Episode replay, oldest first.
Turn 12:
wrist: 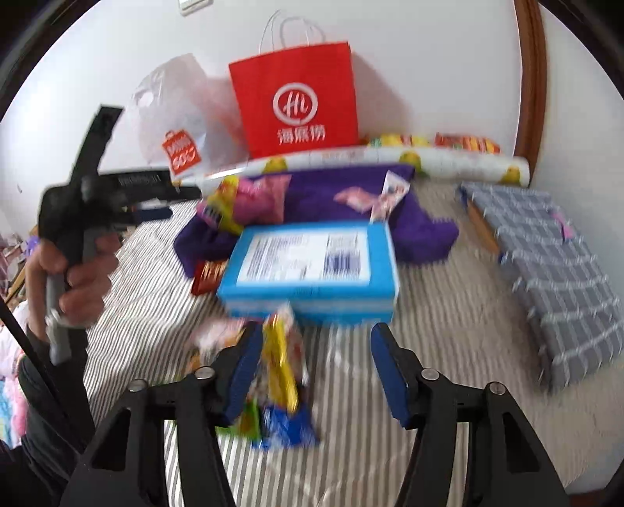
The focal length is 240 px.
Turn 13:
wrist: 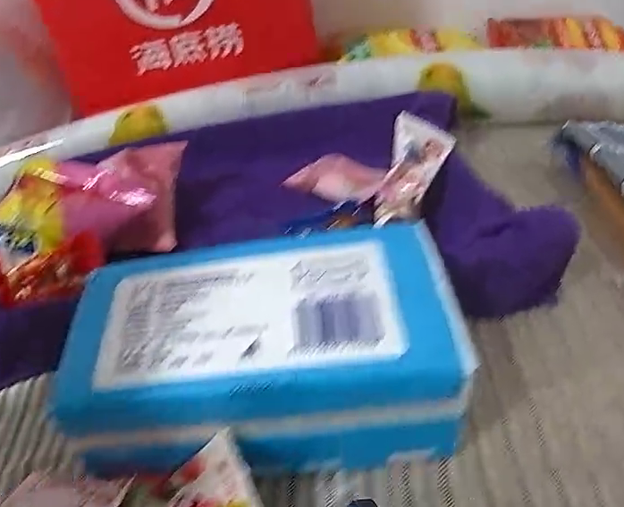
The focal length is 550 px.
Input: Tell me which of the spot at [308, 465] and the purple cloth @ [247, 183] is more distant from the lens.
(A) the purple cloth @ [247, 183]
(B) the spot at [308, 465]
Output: (A) the purple cloth @ [247, 183]
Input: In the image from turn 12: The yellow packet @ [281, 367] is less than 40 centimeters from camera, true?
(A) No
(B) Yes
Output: (B) Yes
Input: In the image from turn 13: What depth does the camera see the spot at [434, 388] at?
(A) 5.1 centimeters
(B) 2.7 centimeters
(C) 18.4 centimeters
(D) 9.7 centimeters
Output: (C) 18.4 centimeters
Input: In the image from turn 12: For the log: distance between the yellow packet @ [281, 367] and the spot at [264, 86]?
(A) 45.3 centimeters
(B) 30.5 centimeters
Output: (A) 45.3 centimeters
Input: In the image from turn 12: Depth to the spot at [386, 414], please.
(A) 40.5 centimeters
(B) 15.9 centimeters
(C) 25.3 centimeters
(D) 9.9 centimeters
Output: (B) 15.9 centimeters
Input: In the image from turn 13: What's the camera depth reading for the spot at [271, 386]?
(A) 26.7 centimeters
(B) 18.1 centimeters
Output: (B) 18.1 centimeters
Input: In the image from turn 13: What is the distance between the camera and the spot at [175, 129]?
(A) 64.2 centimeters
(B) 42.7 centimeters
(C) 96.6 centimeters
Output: (B) 42.7 centimeters
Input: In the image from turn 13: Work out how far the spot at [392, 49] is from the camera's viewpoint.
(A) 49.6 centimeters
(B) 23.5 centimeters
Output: (A) 49.6 centimeters
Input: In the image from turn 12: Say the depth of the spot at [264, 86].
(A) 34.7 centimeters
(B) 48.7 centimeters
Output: (A) 34.7 centimeters
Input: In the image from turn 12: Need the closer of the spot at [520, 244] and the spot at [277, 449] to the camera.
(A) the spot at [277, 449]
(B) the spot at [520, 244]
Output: (A) the spot at [277, 449]
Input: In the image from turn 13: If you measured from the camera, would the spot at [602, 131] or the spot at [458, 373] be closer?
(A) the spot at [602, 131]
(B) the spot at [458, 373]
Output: (B) the spot at [458, 373]
